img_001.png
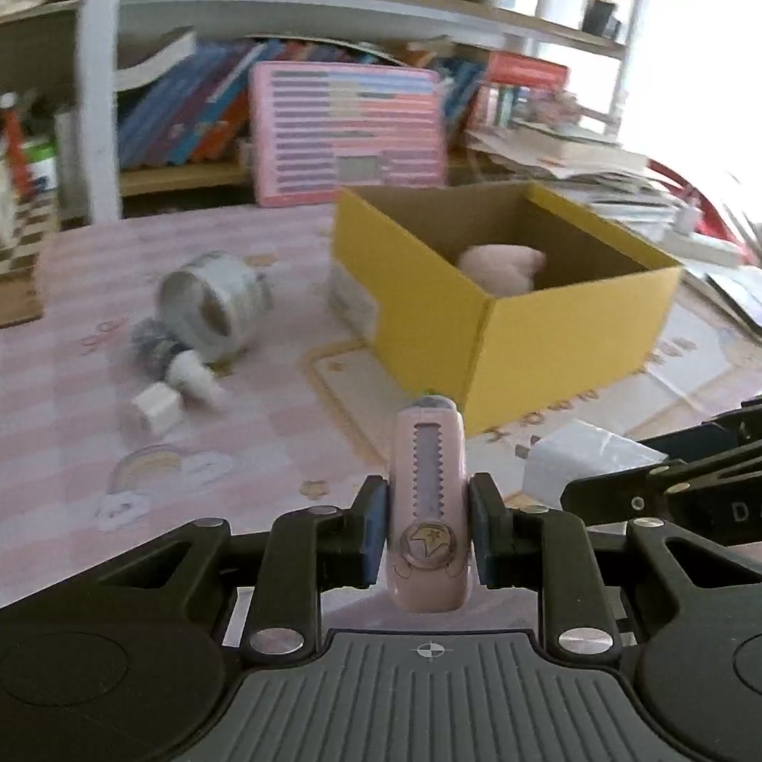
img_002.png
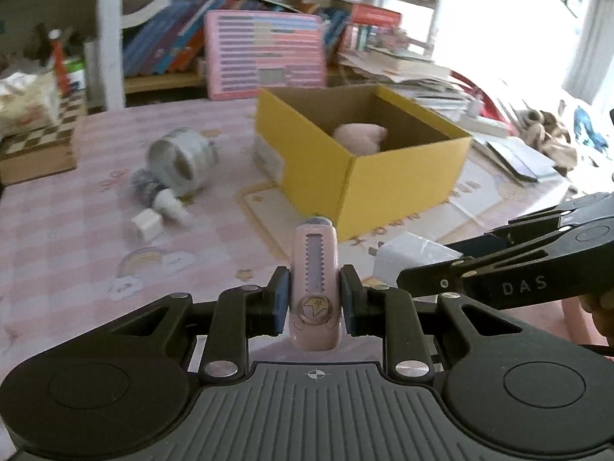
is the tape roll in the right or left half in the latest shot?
left

